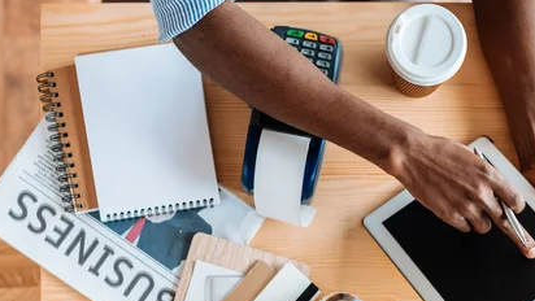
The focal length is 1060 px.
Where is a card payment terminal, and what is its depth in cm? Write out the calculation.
Location: (261, 121)
Edge pixels: (251, 193), (317, 33)
Span in the image = sqrt((317 - 251)^2 + (193 - 33)^2) = 173 px
Actual span: about 21.4 cm
Distance from the camera = focal length * actual span / span in the image = 1060 * 21.4 / 173 = 131.1 cm
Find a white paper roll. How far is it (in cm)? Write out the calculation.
Location: (282, 178)
Edge pixels: (275, 131), (287, 222)
Span in the image = sqrt((287 - 275)^2 + (222 - 131)^2) = 92 px
Actual span: about 10.9 cm
Distance from the camera = focal length * actual span / span in the image = 1060 * 10.9 / 92 = 125.6 cm
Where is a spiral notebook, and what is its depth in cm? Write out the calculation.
Location: (130, 132)
Edge pixels: (75, 57), (190, 208)
Span in the image = sqrt((190 - 75)^2 + (208 - 57)^2) = 190 px
Actual span: about 23.9 cm
Distance from the camera = focal length * actual span / span in the image = 1060 * 23.9 / 190 = 133.3 cm
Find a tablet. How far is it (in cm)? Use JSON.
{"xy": [486, 265], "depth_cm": 129.3}
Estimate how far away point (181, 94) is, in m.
1.35
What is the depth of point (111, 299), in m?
1.34
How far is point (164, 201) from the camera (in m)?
1.34
